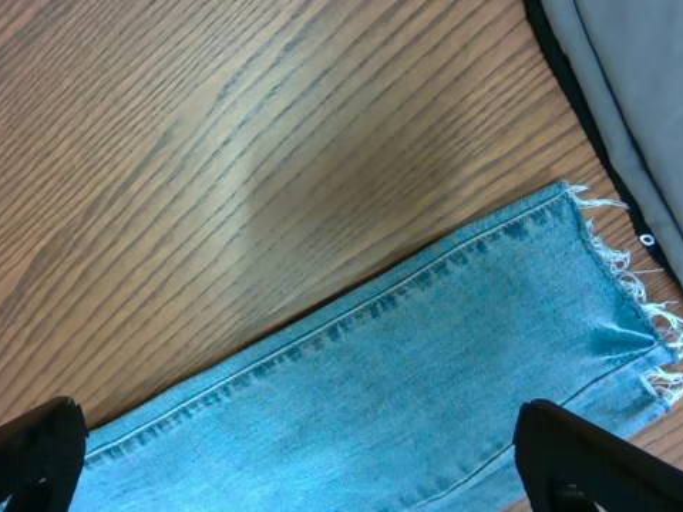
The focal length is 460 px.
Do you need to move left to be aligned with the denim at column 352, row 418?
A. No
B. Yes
A
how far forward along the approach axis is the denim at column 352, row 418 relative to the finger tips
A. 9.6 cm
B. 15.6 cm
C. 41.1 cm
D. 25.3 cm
B
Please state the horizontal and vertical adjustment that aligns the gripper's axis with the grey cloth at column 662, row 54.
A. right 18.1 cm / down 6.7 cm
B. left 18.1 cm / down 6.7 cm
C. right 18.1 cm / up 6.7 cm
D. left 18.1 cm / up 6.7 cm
C
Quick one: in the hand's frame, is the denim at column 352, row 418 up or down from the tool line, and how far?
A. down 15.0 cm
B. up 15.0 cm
A
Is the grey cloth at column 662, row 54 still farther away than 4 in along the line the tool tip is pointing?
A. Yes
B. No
A
